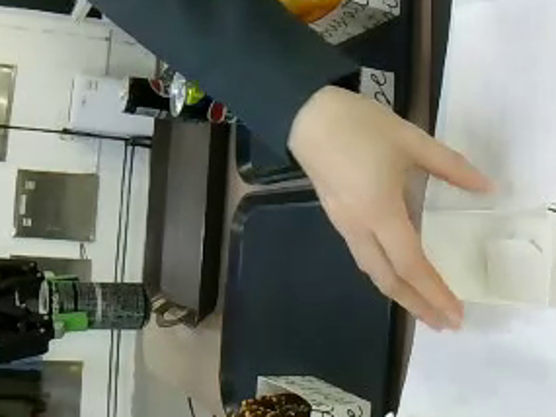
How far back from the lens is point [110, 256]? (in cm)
389.3

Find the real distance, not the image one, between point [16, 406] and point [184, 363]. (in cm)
309.6

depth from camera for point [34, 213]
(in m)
3.726

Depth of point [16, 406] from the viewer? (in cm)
364.1

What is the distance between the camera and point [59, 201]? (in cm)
378.6

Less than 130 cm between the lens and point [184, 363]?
yep

